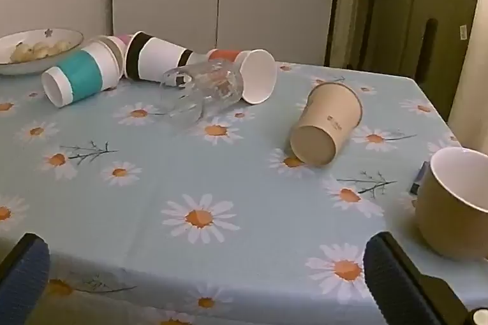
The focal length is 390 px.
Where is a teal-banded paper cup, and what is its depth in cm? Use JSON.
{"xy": [89, 71], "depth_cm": 50.6}
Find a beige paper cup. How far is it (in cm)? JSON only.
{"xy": [334, 111], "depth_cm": 40.0}
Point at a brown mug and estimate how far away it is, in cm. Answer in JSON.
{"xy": [455, 197], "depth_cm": 25.0}
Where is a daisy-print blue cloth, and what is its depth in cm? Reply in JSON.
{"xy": [210, 278], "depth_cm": 27.6}
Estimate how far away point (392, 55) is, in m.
1.152
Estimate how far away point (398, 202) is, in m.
0.352
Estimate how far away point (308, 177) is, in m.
0.390
